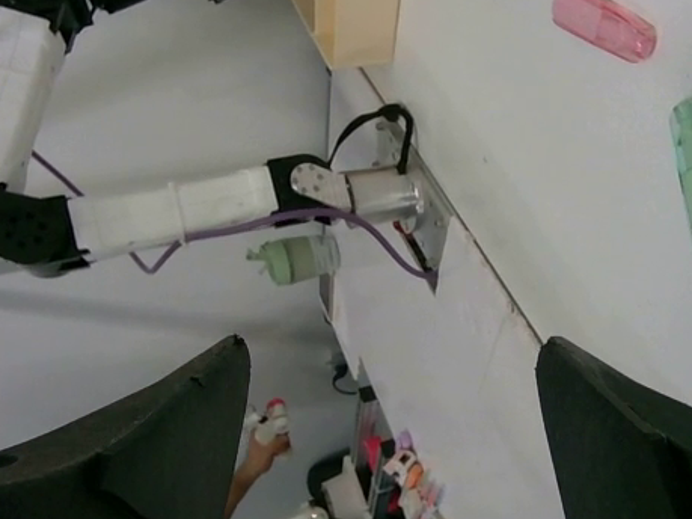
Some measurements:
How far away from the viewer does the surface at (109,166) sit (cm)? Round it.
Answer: 98 centimetres.
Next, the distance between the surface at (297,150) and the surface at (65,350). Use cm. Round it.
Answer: 66 centimetres.
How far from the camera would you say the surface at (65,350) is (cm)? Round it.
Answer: 127 centimetres.
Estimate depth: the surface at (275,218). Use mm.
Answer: 625 millimetres.
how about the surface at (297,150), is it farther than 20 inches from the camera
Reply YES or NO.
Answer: YES.
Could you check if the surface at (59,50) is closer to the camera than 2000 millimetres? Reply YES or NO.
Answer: YES.
